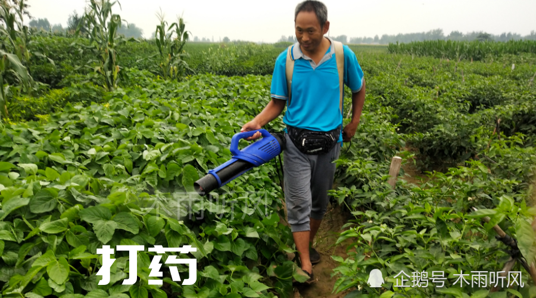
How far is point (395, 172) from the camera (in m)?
2.738
